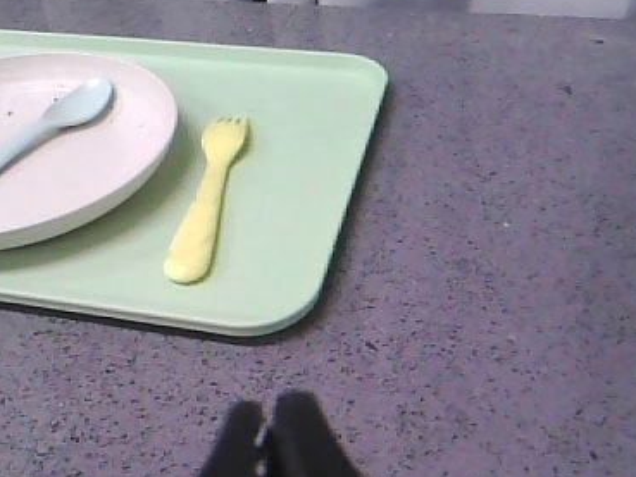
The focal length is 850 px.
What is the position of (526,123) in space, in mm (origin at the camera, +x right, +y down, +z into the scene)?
(127, -70, 527)

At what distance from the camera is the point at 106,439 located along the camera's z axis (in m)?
0.344

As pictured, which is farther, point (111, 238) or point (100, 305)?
point (111, 238)

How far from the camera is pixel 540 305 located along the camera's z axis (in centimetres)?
40.0

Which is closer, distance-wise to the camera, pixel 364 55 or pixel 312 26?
pixel 364 55

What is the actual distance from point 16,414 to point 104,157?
185 millimetres

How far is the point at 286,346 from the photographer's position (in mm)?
382

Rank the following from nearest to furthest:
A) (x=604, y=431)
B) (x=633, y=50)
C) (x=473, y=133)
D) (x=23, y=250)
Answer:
(x=604, y=431), (x=23, y=250), (x=473, y=133), (x=633, y=50)

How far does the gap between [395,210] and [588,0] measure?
29.6 cm

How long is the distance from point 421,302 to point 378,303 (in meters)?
0.020

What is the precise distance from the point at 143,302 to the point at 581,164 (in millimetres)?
258

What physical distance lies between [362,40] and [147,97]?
18.2cm

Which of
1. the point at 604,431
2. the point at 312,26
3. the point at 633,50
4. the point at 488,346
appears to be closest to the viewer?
the point at 604,431

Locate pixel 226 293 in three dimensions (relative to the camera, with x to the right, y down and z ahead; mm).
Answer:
(-44, 27, 406)

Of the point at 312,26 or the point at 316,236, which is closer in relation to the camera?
the point at 316,236

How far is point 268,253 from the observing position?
1.407 ft

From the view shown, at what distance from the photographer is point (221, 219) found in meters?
0.453

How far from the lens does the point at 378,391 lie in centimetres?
36.1

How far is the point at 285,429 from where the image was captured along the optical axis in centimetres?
10.2

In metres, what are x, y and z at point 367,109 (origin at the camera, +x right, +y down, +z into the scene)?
(0.031, -0.082, 0.538)

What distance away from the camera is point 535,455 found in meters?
0.335

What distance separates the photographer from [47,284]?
0.414 metres

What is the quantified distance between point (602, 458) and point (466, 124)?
9.75 inches
